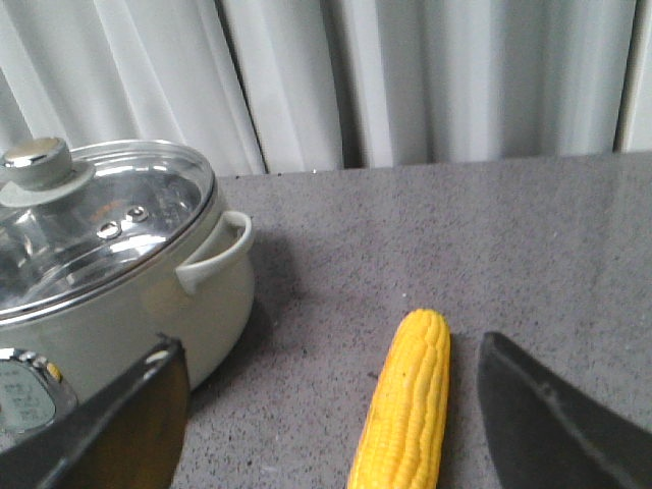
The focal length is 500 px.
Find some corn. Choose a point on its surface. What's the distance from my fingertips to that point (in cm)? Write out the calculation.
Where the fingertips would meet: pixel (333, 369), depth ≈ 11.7 cm
Corn: pixel (399, 447), depth ≈ 28.2 cm
Forward = object depth - fingertip depth = 28.2 - 11.7 = 16.5 cm
Right of the fingertips ≈ 3.8 cm
Down from the fingertips ≈ 8.8 cm
Total distance = sqrt(forward^2 + right^2 + down^2) = sqrt(16.5^2 + 3.8^2 + 8.8^2) = 19.1 cm
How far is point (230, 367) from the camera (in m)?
0.419
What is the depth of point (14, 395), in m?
0.317
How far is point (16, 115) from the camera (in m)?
0.791
